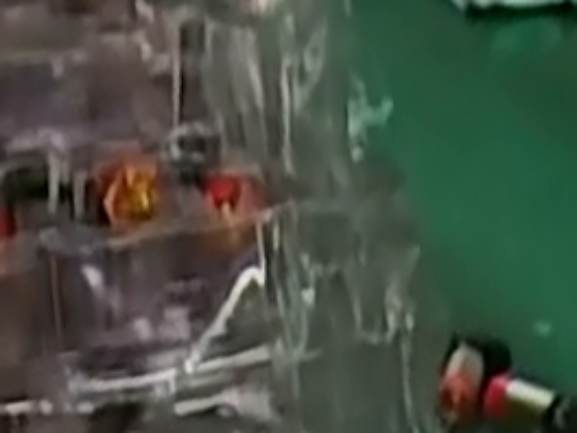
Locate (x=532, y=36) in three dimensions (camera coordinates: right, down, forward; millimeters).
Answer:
(177, -131, 1213)

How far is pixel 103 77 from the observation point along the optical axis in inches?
13.17

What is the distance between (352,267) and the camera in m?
0.33

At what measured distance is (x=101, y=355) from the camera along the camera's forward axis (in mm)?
310

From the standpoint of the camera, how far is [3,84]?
322 mm

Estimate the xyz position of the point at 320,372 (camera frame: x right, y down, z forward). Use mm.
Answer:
(6, 32, 336)

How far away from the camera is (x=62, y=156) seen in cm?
32.2

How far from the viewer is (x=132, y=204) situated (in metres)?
0.33

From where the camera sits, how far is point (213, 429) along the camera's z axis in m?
0.33

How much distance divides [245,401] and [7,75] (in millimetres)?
79

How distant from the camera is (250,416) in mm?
333

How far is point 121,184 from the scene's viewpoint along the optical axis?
1.087ft

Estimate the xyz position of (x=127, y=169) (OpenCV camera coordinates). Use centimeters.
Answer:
(-3.2, -0.9, 32.9)

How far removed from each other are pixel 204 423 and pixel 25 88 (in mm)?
75
